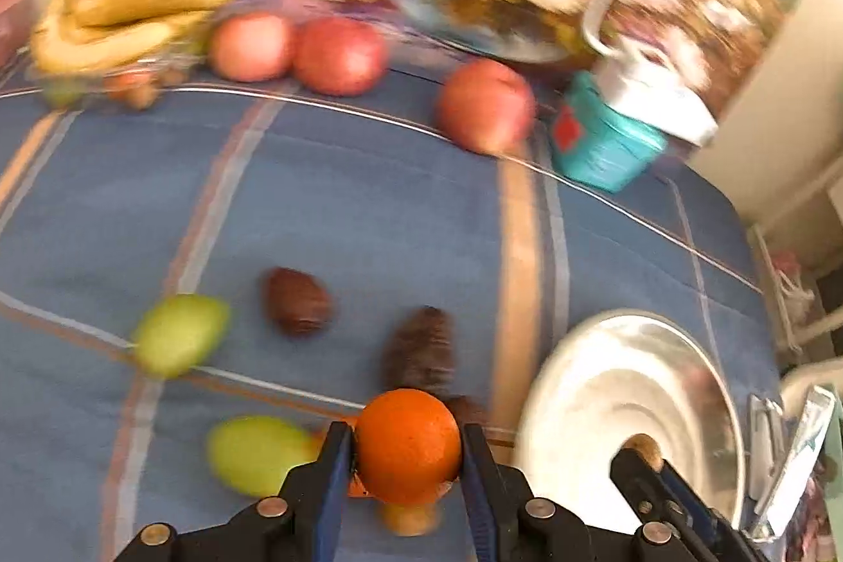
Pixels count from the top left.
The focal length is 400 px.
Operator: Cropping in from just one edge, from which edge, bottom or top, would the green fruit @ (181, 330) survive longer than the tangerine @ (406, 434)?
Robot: bottom
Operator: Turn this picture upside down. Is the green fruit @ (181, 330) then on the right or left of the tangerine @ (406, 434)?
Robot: right
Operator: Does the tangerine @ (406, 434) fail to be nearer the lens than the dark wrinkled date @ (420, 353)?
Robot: no
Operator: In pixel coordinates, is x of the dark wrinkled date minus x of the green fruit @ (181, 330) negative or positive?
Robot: positive
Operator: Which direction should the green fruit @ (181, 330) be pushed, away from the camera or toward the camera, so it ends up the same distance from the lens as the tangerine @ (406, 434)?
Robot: toward the camera
